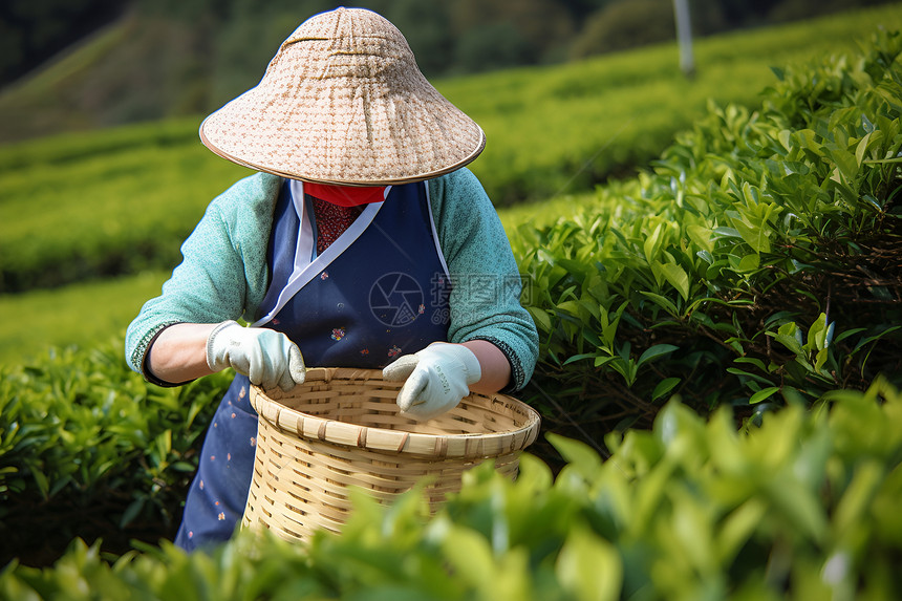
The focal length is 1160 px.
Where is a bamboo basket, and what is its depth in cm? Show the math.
Position in the image: (368, 448)
Edge pixels: (255, 465), (538, 423)
Size in pixels = sqrt((538 - 255)^2 + (465 - 423)^2) = 286 px
Physical size ≈ 39.3 cm
Depth = focal length * physical size / size in pixels = 1160 * 39.3 / 286 = 159.4 cm
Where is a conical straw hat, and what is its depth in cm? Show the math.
Position in the image: (345, 109)
Edge pixels: (207, 117), (481, 130)
Size in pixels = sqrt((481 - 207)^2 + (130 - 117)^2) = 274 px
Physical size ≈ 41.3 cm
Depth = focal length * physical size / size in pixels = 1160 * 41.3 / 274 = 174.8 cm
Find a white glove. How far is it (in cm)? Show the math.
Position in the image: (433, 379)
Edge pixels: (398, 394), (478, 360)
Size in pixels = sqrt((478 - 398)^2 + (394 - 360)^2) = 87 px
Physical size ≈ 12.7 cm
Depth = focal length * physical size / size in pixels = 1160 * 12.7 / 87 = 169.3 cm
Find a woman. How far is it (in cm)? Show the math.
Position in the image: (336, 252)
Edge pixels: (214, 541), (411, 55)
Size in pixels = sqrt((411 - 214)^2 + (541 - 55)^2) = 524 px
Physical size ≈ 81.5 cm
Depth = focal length * physical size / size in pixels = 1160 * 81.5 / 524 = 180.4 cm
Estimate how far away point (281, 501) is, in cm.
163.8
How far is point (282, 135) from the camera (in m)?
1.71
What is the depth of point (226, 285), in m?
1.80
